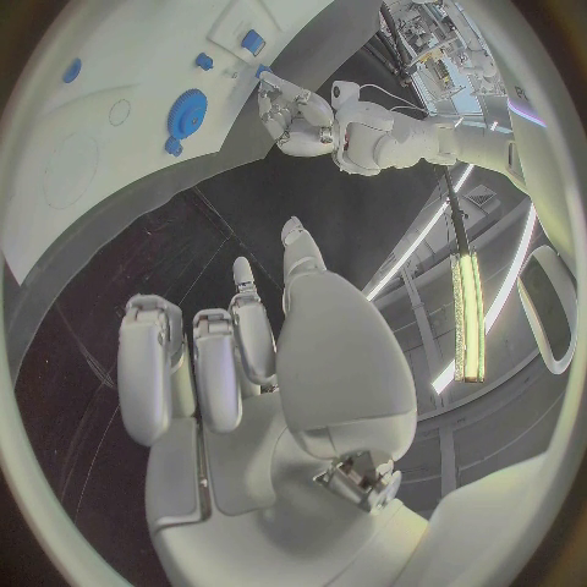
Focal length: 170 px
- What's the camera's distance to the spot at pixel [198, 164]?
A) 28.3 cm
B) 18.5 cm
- A
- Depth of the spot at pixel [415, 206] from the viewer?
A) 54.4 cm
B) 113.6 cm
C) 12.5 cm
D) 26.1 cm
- B
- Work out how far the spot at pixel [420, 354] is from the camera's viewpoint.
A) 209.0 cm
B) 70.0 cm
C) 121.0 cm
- A
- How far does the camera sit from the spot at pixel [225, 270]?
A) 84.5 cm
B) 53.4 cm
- A
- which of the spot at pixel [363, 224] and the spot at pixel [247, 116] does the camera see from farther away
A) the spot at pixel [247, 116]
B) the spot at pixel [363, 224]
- B
